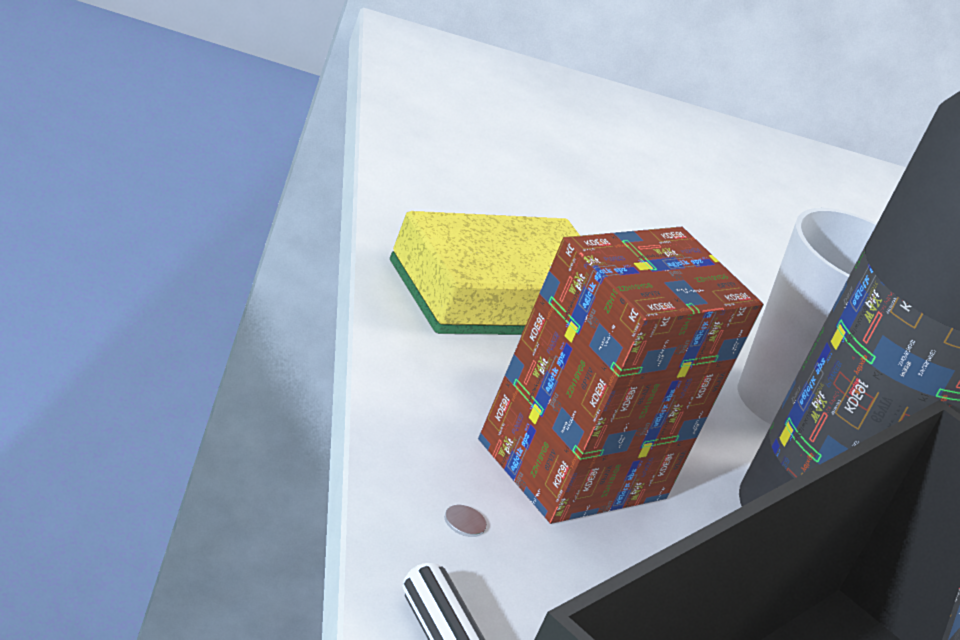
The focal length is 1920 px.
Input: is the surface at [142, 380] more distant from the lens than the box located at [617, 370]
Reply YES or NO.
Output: YES
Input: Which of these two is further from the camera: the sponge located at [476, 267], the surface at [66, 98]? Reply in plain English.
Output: The surface at [66, 98], by depth.
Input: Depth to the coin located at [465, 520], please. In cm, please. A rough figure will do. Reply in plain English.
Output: Approximately 90 centimeters.
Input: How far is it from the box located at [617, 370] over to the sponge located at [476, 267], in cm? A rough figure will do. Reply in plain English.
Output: It comes to 18 centimeters.
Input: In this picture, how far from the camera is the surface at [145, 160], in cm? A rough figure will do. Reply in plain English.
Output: It's 290 centimeters away.
